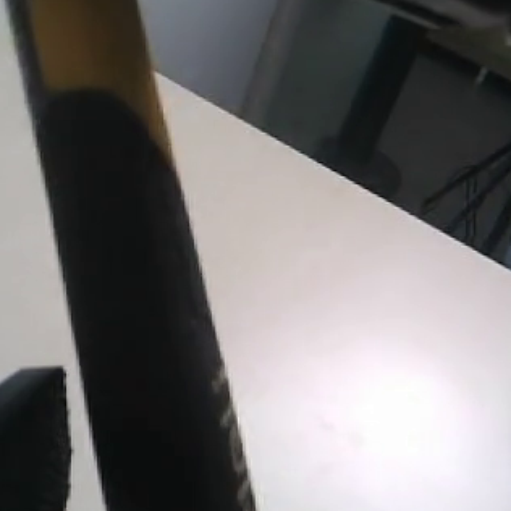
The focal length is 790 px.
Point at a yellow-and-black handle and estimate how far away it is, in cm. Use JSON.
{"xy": [162, 418], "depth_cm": 8.4}
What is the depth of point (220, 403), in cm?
8.8
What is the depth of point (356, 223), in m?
0.651
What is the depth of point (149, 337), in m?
0.084
